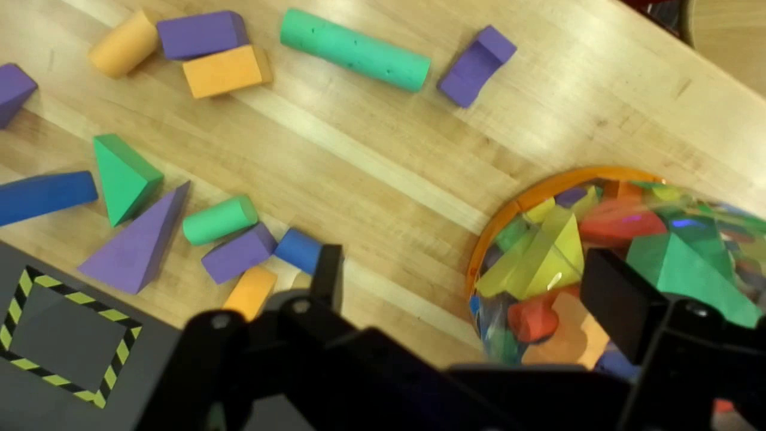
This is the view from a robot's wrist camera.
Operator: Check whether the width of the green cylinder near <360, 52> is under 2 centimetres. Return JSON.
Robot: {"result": false}
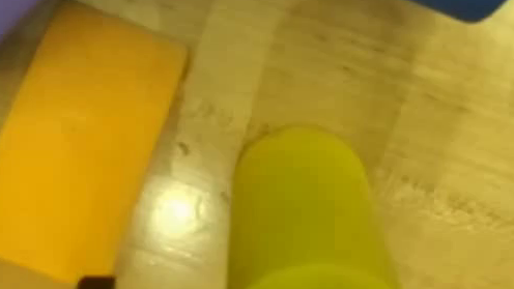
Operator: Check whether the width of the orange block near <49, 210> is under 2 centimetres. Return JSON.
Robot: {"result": false}
